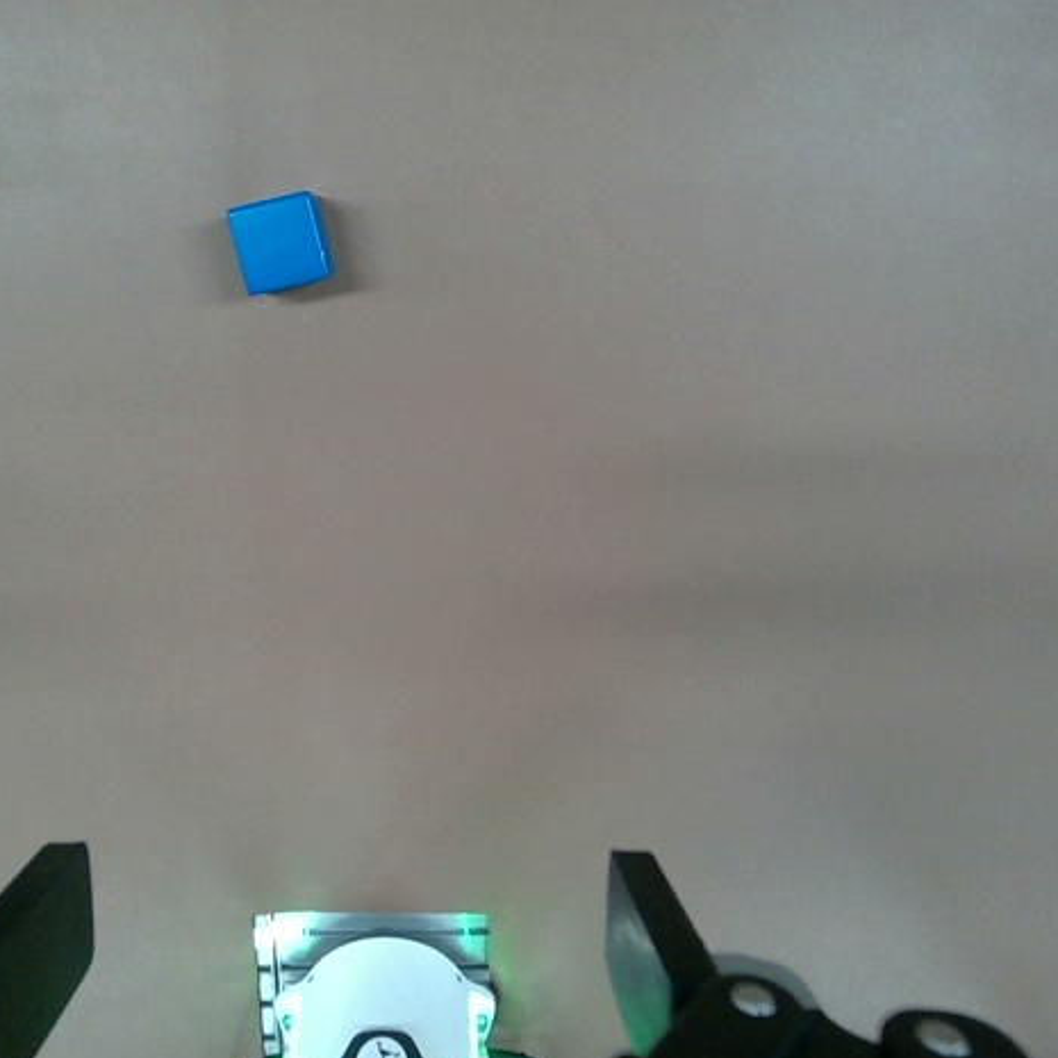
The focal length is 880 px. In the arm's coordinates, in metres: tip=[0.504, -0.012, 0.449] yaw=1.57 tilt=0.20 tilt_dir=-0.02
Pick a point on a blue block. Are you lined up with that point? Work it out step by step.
Blue block: at (278, 233)
Spot straight below the gripper: (396, 430)
Offset right in the image ≈ -0.066 m
Offset up in the image ≈ 0.126 m
Image right, in the arm's axes = (cos(yaw), sin(yaw)) = (cos(1.57), sin(1.57)) = (0.001, 1.000)
Image up, in the arm's axes = (-sin(yaw), cos(yaw)) = (-1.000, 0.001)
Move = offset right × image right + offset up × image up = -0.066 × (0.001, 1.000) + 0.126 × (-1.000, 0.001) = (-0.126, -0.066) m
Target = tip + move = (0.504, -0.012) + (-0.126, -0.066) = (0.378, -0.078) m
Length of the move = √((-0.126)² + (-0.066)²) = 0.142 m
Lined up (within 0.02 m)? 0.142 ≥ 0.02, so no
